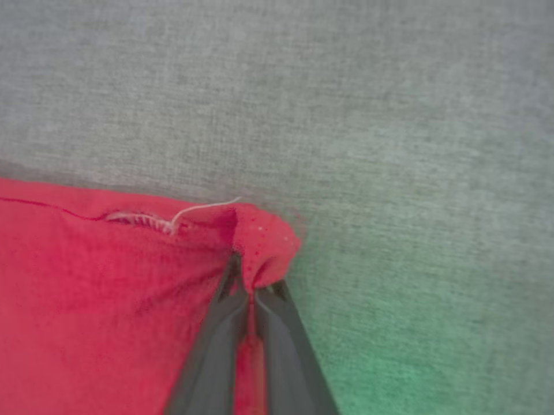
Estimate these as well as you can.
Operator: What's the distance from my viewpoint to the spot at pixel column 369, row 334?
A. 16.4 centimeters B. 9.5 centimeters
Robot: B
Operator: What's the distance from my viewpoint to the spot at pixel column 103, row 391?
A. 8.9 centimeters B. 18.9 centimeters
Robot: A
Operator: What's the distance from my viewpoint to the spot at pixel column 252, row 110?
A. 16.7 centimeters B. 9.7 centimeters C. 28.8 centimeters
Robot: B
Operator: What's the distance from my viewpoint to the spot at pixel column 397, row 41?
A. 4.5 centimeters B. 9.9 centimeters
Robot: B
